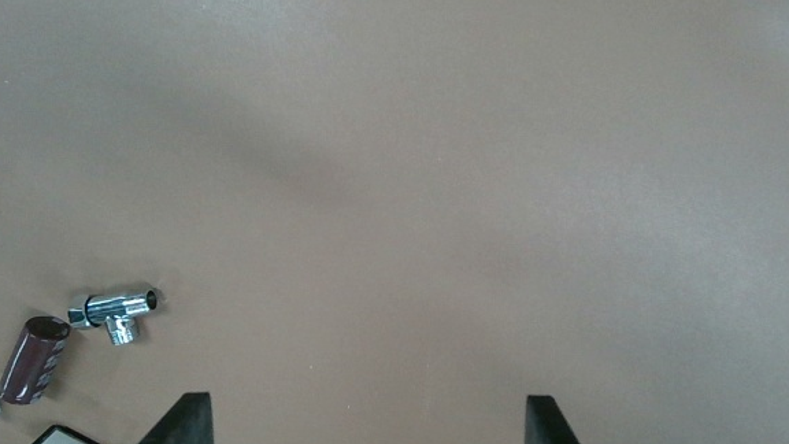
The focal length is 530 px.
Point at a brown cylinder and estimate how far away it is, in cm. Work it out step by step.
Location: (39, 347)
Endpoints: (14, 403), (52, 317)
Size in the image = √((52 - 14)² + (403 - 317)²) = 94 px
Physical size ≈ 6.8 cm
Depth = focal length · physical size / size in the image = 530 · 6.8 / 94 = 38.3 cm
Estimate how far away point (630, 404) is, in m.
0.397
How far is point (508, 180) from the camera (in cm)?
37.0
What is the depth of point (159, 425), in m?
0.130
